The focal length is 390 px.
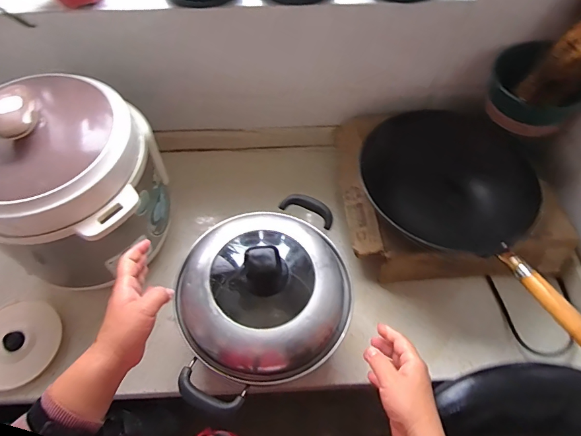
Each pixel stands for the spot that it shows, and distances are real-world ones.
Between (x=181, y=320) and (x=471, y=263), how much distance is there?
1.810ft

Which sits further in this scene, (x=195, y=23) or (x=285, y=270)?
(x=195, y=23)

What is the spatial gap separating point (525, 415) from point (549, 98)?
52.0 centimetres

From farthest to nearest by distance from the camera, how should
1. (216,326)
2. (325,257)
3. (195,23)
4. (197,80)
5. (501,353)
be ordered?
1. (197,80)
2. (195,23)
3. (501,353)
4. (325,257)
5. (216,326)

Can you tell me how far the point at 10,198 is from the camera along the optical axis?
1.626 feet

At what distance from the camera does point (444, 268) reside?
774 mm

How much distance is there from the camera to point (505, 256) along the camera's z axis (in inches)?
24.87

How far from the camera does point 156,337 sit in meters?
0.71

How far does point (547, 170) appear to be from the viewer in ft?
2.67

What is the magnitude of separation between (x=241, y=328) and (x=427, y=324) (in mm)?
387

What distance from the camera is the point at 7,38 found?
2.820ft

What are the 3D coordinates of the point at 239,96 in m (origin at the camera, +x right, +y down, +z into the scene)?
(-0.121, -0.289, 0.928)

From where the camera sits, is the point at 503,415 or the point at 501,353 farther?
the point at 501,353

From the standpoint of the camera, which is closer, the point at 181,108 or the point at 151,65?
the point at 151,65

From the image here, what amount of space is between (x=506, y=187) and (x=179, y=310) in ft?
1.96

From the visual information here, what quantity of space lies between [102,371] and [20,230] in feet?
0.83

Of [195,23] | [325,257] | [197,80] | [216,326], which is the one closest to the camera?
[216,326]

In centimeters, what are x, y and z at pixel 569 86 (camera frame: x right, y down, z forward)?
(46.0, -21.8, 67.8)

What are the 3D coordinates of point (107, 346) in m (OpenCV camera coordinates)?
(-0.199, 0.140, 0.420)

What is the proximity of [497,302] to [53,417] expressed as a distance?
0.74m

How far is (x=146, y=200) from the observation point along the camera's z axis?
638mm

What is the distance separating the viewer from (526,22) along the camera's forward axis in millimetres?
730

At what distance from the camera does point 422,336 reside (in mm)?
731
